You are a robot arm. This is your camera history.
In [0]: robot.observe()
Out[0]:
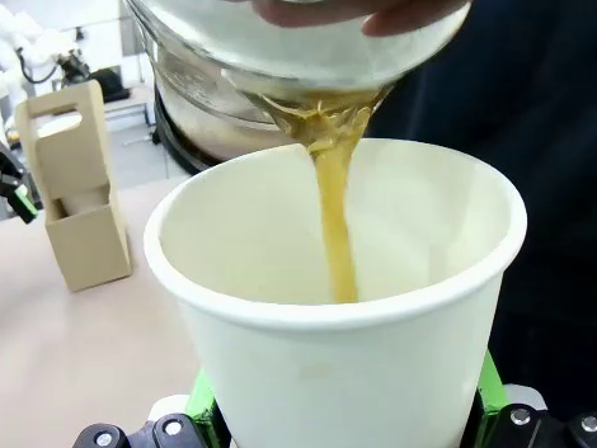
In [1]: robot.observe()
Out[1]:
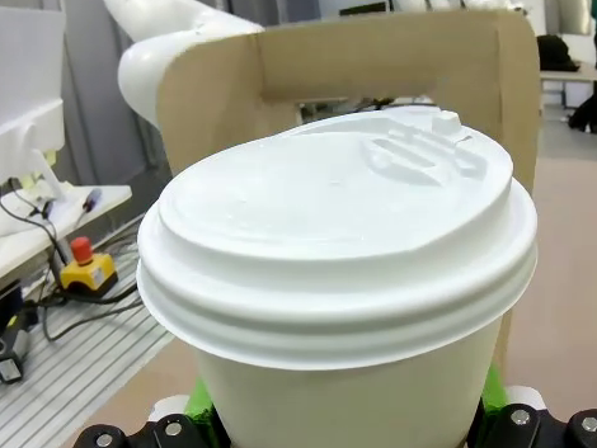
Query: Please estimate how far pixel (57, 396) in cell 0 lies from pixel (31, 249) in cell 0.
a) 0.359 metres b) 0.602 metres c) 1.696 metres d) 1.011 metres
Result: a
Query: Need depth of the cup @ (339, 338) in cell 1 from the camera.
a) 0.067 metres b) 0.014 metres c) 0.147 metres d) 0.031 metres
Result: a
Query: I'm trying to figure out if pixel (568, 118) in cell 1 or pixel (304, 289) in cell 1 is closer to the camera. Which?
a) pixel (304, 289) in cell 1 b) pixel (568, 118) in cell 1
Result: a
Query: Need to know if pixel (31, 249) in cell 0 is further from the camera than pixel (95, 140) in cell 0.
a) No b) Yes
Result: b
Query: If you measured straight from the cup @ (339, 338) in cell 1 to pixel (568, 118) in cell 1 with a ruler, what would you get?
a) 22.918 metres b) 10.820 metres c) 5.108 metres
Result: c
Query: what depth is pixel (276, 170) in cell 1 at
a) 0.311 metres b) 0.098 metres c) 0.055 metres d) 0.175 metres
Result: b
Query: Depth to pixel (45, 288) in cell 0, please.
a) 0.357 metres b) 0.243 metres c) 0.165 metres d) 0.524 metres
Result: d
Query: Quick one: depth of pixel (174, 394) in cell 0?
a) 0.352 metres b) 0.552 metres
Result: a
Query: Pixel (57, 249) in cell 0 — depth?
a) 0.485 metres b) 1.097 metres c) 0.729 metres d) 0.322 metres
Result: a
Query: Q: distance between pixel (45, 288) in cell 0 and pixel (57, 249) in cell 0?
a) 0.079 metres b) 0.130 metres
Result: a
